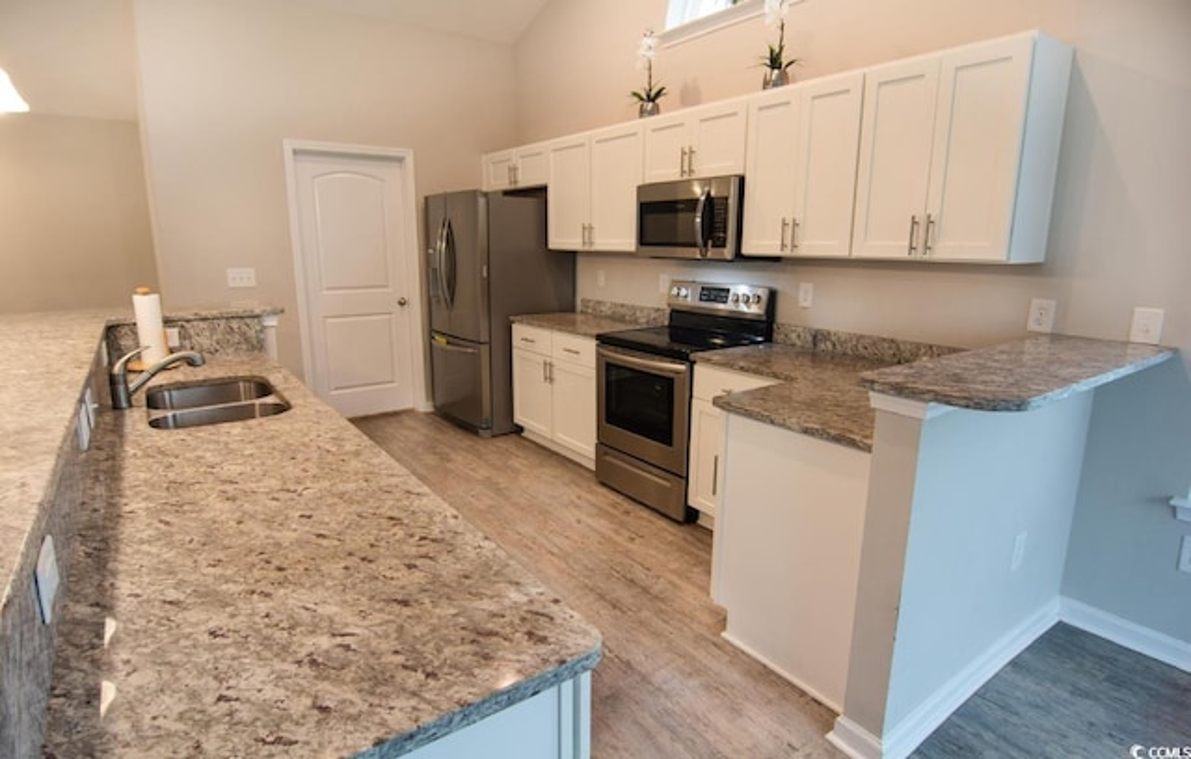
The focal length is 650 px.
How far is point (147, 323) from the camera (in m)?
2.459
